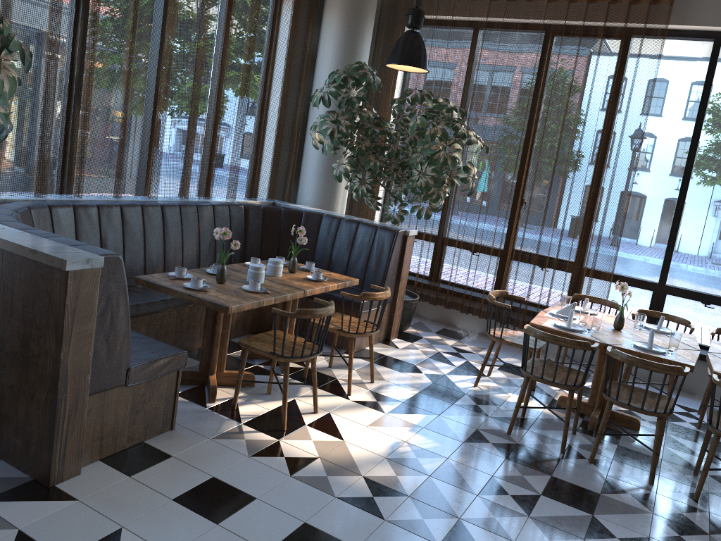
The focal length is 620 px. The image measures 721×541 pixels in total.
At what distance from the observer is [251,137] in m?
6.61

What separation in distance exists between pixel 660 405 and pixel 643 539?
3.55 feet

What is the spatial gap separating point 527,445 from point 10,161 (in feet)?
13.7

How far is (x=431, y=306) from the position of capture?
749cm

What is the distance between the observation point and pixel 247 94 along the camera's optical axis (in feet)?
23.0

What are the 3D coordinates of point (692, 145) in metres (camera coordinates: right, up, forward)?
(3.32, 0.98, 6.23)

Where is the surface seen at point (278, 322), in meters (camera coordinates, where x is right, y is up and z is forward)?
(-0.69, -0.67, 5.26)

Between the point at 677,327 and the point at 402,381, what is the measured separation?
2616 millimetres

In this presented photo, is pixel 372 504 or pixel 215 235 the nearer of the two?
pixel 372 504

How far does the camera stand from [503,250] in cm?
721

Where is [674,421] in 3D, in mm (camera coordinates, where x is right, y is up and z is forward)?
(2691, -1523, 5351)

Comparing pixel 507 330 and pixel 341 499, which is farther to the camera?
pixel 507 330

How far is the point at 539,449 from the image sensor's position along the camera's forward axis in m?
4.37

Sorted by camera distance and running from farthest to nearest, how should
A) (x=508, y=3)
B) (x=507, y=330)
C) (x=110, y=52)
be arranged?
(x=508, y=3) > (x=507, y=330) > (x=110, y=52)

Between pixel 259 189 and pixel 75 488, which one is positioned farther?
pixel 259 189

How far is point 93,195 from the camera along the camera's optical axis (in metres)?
5.08

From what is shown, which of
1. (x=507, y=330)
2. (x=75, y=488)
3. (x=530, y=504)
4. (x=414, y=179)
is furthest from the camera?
(x=414, y=179)

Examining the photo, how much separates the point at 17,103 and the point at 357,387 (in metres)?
3.25

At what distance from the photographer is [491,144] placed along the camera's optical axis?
691 centimetres

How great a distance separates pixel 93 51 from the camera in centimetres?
473

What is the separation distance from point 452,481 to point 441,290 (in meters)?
3.71

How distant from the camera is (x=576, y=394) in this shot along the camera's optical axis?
18.6 feet

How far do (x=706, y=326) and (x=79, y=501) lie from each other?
233 inches
